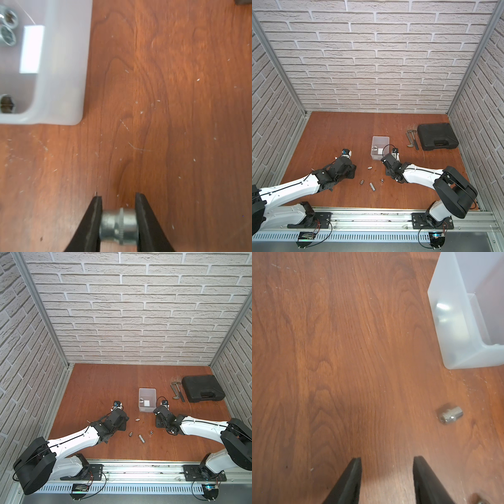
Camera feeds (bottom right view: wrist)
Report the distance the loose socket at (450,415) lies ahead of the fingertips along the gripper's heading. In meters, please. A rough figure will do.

Roughly 0.07 meters ahead of the tips.

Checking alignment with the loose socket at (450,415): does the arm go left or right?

Right for the loose socket at (450,415).

